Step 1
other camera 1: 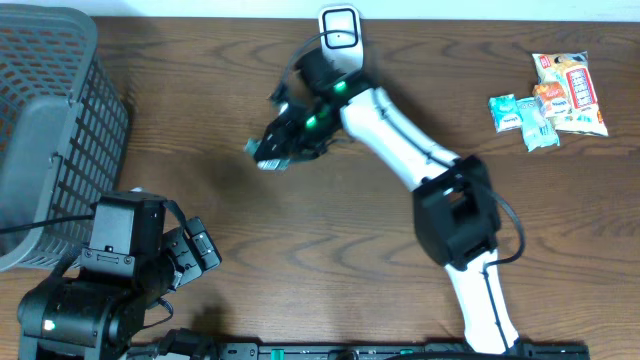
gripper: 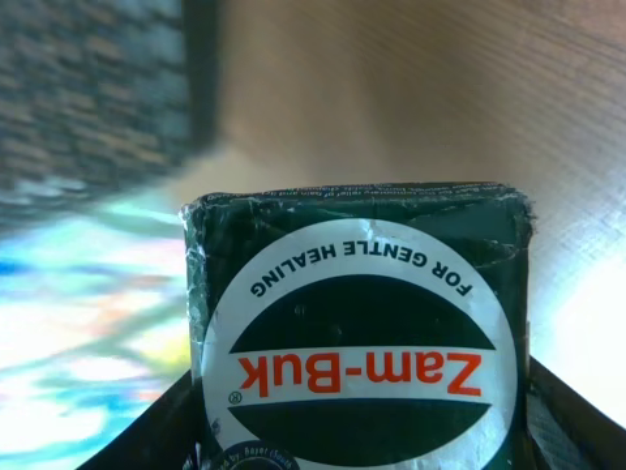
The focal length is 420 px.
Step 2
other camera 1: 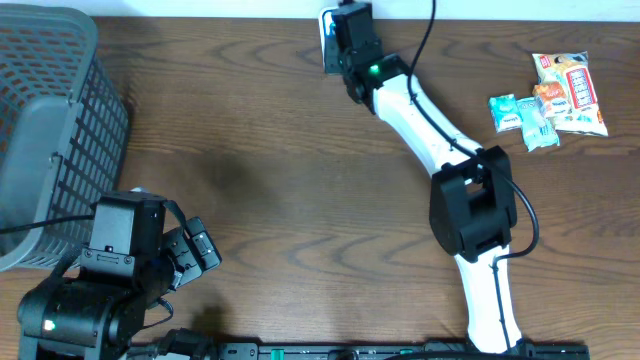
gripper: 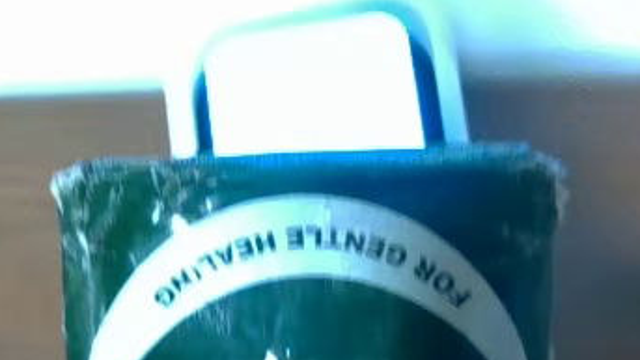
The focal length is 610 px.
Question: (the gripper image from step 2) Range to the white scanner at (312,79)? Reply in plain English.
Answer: I'd say 19.7 centimetres.

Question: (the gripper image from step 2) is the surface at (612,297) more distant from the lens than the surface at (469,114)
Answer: no

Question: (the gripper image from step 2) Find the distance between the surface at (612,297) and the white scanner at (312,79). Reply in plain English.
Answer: Straight line: 14.9 centimetres.

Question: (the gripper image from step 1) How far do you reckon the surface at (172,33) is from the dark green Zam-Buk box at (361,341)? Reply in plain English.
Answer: The distance is about 33.4 centimetres.

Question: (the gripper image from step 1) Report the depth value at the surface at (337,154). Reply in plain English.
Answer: About 26.7 centimetres.

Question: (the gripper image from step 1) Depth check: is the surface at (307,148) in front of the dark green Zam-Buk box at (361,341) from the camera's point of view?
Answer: no

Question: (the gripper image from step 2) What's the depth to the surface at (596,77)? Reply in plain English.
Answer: Approximately 29.4 centimetres.

